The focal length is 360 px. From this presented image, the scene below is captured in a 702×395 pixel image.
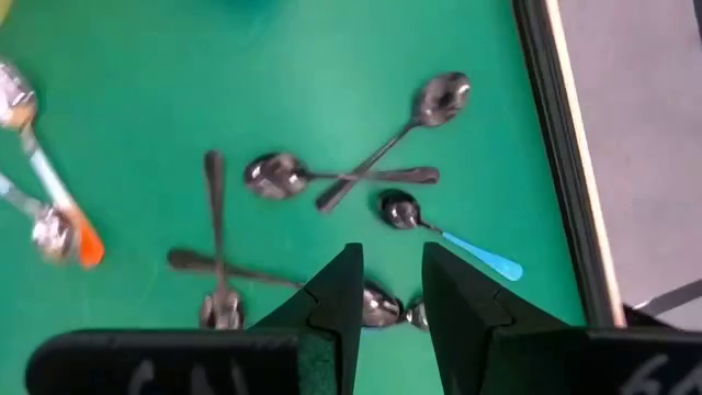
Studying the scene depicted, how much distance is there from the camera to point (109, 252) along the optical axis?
0.299 m

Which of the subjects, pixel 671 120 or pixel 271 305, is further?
pixel 671 120

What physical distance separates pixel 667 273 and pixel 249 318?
1.626 metres

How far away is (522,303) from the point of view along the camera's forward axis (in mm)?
67

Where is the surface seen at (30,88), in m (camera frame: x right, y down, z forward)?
(-0.251, -0.086, 0.274)

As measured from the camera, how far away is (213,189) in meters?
0.306

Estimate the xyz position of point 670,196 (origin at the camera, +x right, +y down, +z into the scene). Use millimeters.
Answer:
(1159, -7, 1287)

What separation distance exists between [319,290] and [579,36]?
4.778 feet

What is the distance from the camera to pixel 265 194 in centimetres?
29.9

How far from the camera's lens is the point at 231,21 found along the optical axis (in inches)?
11.64

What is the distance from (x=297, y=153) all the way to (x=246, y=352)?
0.938ft

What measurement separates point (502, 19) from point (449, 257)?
0.319 m

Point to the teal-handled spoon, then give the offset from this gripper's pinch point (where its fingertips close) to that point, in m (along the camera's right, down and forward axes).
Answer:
[444, 232], offset (0.077, 0.013, 0.231)

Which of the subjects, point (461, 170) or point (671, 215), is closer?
point (461, 170)

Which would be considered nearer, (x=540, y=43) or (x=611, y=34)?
(x=540, y=43)

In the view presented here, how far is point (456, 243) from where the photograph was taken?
343mm

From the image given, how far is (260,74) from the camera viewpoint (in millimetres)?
303

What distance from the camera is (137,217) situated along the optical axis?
299 mm
